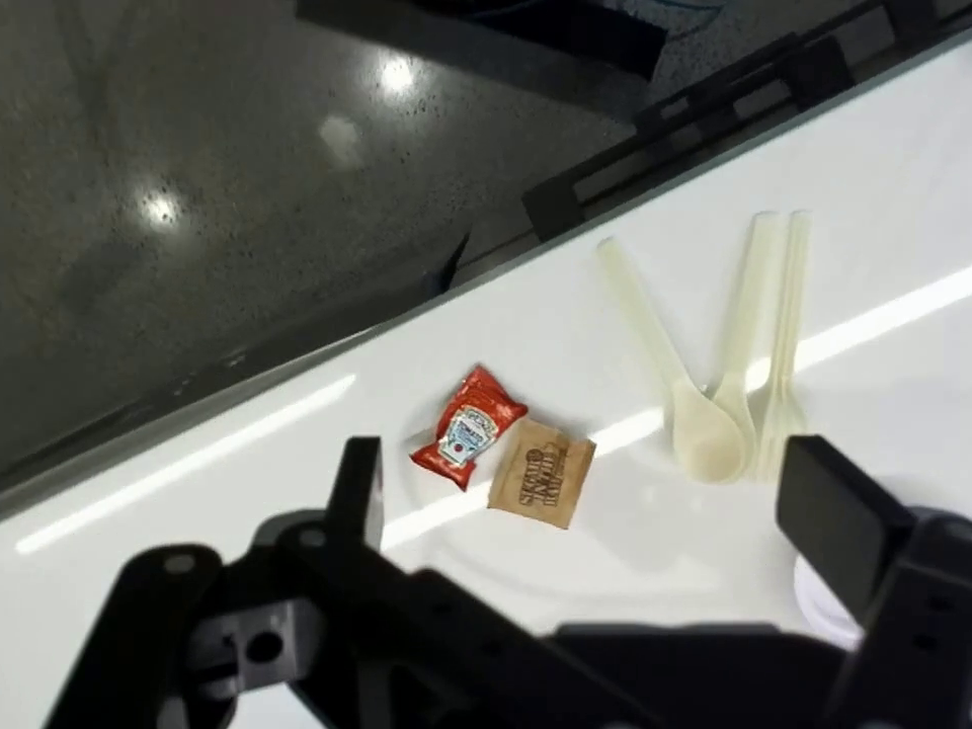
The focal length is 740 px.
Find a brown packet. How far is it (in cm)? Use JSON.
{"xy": [544, 475], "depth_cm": 42.0}
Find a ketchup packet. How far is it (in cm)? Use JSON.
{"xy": [471, 430], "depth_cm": 41.5}
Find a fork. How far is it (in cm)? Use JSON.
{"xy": [783, 404], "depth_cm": 40.0}
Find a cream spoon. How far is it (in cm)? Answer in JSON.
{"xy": [711, 440], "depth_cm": 40.6}
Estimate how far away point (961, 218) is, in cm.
37.5
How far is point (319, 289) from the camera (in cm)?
128.0
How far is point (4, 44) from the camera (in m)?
1.206
